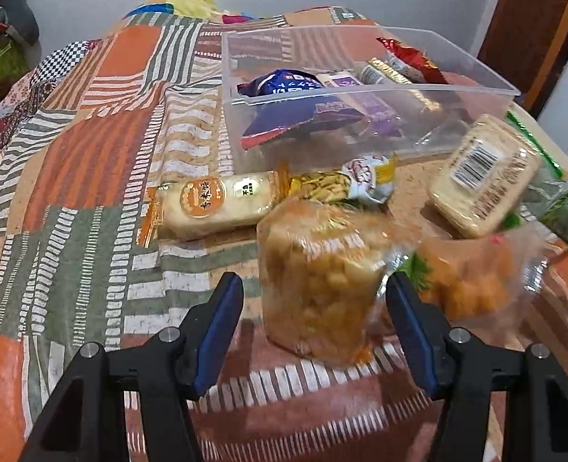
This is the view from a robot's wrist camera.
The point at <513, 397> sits 0.053 m from the camera.
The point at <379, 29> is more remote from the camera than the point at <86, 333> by 0.092 m.
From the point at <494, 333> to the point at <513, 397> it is 0.084 m.
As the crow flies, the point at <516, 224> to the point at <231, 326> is 0.195 m.
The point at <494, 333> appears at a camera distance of 0.121 m.
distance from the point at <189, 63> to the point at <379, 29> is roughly 0.347 m
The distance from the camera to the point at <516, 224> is 0.159 m.
